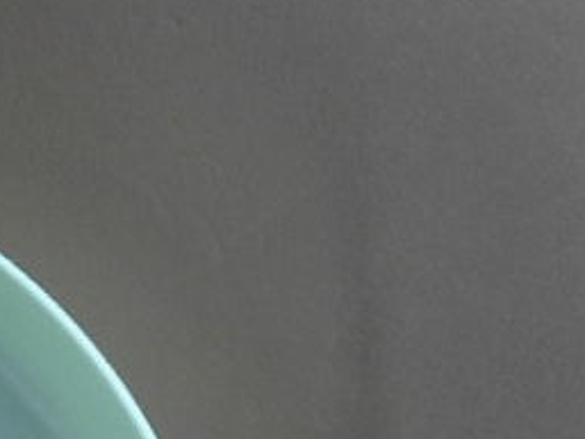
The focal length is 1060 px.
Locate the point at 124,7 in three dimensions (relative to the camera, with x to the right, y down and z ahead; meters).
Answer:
(-0.029, -0.036, 0.179)

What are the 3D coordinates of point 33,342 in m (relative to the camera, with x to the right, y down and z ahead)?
(-0.040, 0.019, 0.160)

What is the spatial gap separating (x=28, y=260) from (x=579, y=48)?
3.88 inches

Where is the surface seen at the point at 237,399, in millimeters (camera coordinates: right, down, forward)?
(-9, 29, 169)

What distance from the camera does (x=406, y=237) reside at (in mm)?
177

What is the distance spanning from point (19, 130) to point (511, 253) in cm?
8.3

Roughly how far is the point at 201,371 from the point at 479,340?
4.5cm

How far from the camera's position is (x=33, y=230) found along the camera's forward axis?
0.559ft

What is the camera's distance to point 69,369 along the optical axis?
158 millimetres

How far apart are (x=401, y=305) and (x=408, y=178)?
2.1 cm

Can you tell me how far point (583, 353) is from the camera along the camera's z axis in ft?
0.58

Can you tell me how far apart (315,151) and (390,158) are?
0.01 meters

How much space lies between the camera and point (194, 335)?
17.0 cm

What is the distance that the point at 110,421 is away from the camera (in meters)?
0.16

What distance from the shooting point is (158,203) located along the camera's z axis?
17.3cm

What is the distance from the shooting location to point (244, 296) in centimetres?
17.2

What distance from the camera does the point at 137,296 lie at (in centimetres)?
17.0

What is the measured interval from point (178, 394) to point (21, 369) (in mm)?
26
